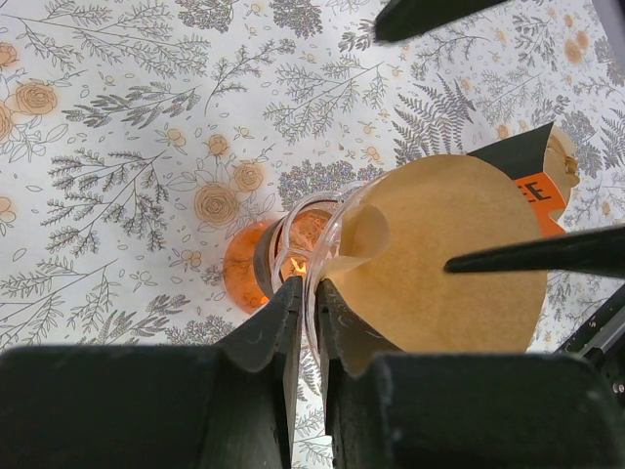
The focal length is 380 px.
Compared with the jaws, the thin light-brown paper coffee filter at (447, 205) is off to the right.
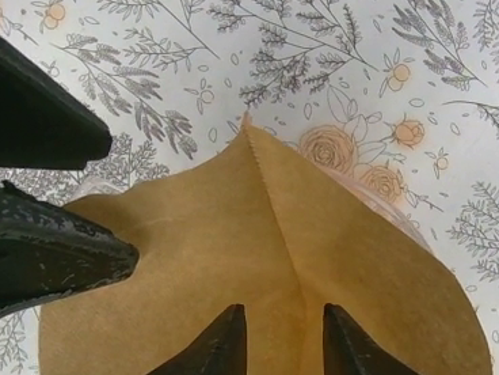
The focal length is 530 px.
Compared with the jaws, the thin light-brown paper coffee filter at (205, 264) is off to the left.
